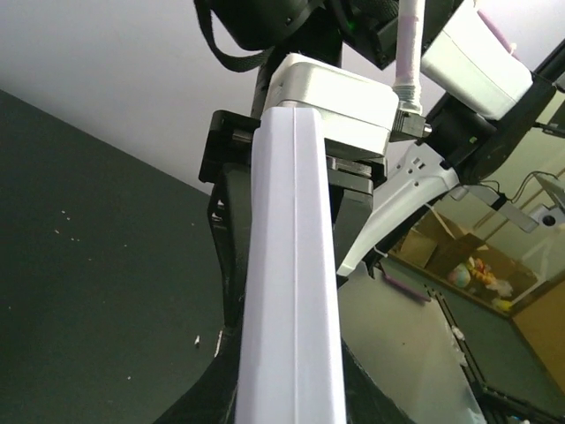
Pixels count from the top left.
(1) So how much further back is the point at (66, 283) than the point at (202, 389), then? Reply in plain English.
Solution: Subtracting the depth of the point at (202, 389) from that of the point at (66, 283) gives 347 mm.
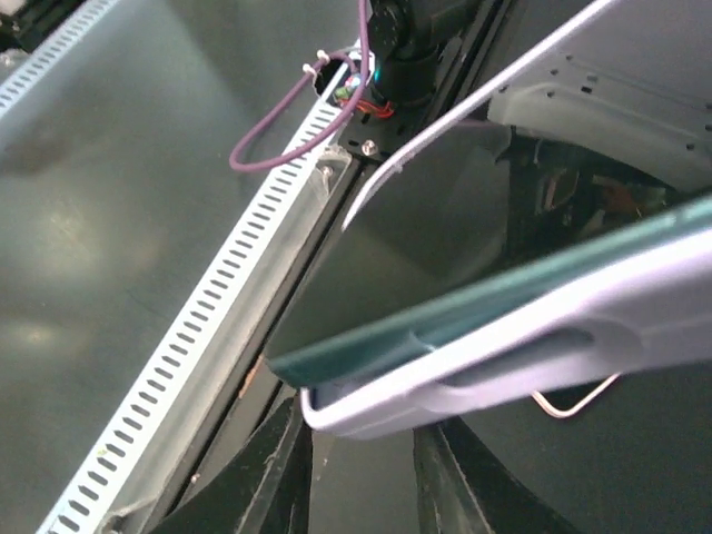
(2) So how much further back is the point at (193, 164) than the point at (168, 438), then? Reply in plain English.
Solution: Subtracting the depth of the point at (168, 438) from that of the point at (193, 164) gives 112 mm.
